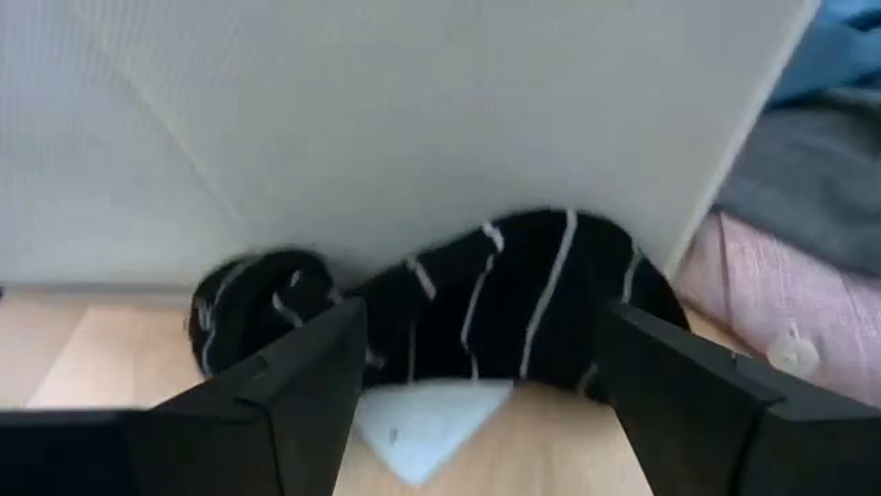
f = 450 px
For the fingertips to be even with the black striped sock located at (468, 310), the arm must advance 0.023 meters.
